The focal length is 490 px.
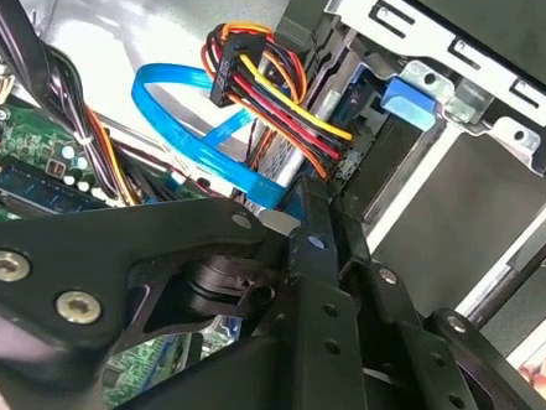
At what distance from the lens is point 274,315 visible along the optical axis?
0.100 m

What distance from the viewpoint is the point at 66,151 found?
0.306m

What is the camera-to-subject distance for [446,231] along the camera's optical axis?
0.244 metres

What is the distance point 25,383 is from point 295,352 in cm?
4.0

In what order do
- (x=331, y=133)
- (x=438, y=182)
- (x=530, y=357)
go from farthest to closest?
1. (x=530, y=357)
2. (x=438, y=182)
3. (x=331, y=133)

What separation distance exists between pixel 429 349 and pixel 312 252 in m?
0.037

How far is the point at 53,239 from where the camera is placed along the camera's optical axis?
0.268ft

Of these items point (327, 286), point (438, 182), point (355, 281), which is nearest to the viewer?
point (327, 286)

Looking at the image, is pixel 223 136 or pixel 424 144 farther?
pixel 223 136

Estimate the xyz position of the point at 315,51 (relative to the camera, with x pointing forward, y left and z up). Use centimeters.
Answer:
(22.7, -1.9, 6.9)

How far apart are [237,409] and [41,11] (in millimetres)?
229

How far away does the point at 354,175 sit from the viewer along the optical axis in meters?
0.169

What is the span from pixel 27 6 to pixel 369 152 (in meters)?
0.179

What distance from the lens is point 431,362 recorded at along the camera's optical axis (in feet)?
0.305

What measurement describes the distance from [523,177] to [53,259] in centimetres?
18.4

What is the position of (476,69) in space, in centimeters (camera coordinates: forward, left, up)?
(13.9, -5.7, 3.8)

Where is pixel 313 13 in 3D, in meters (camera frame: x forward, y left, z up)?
(0.133, -0.011, 0.051)

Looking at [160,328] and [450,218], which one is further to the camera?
[450,218]

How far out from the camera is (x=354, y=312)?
9.6 cm

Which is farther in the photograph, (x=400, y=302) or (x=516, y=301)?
(x=516, y=301)

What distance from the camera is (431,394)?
0.083 m

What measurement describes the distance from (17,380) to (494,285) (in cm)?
15.5

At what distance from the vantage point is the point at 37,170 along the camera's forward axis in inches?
12.54
